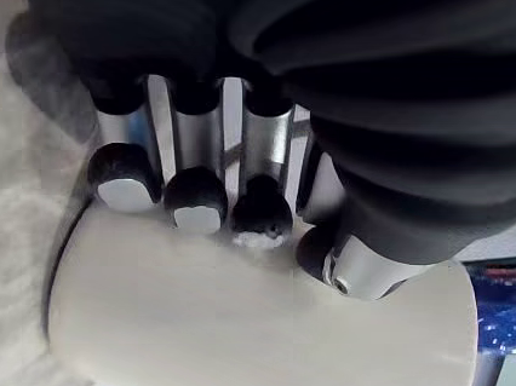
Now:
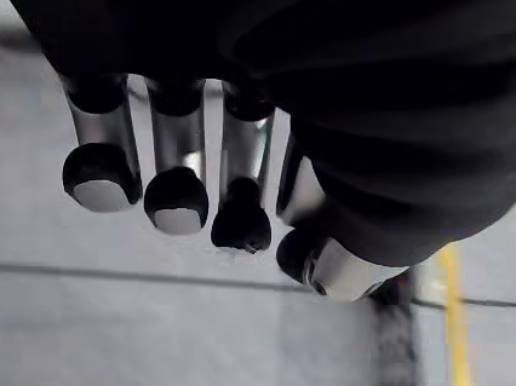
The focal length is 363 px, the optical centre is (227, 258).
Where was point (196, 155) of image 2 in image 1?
moved
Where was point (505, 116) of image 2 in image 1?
on the gripper
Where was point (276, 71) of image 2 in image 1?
on the gripper
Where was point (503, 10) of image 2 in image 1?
on the gripper
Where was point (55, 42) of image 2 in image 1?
on the gripper
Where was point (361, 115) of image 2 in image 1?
on the gripper
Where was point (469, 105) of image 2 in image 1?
on the gripper
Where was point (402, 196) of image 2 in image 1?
on the gripper
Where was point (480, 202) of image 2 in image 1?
on the gripper
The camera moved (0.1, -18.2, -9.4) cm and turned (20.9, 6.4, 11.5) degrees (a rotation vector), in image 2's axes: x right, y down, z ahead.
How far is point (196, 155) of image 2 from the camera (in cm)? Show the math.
Same point in image 1: it moved, so can't triangulate
Depth by eye ~ 13.1 cm
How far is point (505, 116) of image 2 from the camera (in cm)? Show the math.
Same point in image 1: it moves with the camera, so can't triangulate
Depth by eye ~ 4.4 cm
